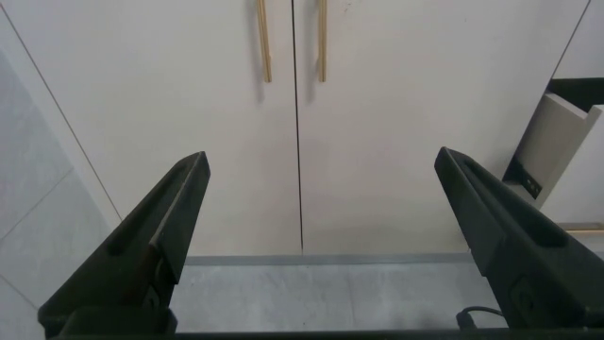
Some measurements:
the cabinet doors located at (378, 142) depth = 22 inches
